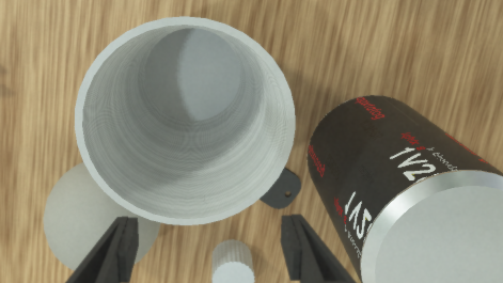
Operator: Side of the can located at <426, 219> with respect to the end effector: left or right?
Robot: Pretty sure it's right.
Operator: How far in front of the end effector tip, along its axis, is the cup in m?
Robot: Approximately 0.152 m.
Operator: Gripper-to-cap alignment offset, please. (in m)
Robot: Adjust 0.013 m right and 0.111 m down.
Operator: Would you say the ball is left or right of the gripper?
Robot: Left!
